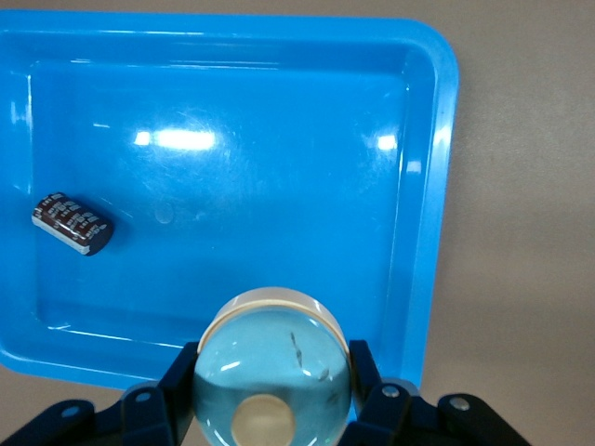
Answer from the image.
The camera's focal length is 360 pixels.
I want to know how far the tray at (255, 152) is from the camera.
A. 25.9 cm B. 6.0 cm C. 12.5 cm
A.
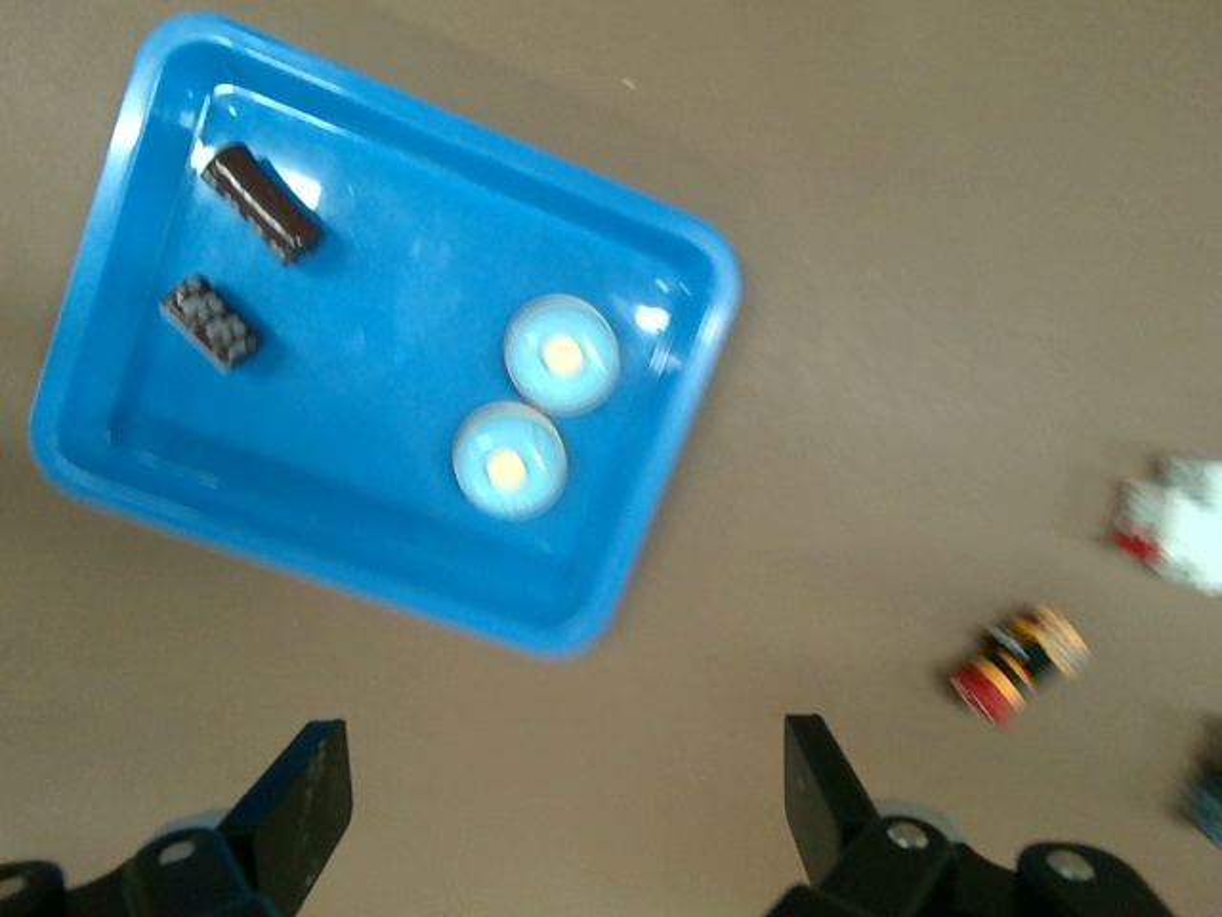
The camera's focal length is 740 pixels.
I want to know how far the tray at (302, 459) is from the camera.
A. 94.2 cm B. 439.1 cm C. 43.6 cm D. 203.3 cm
C.
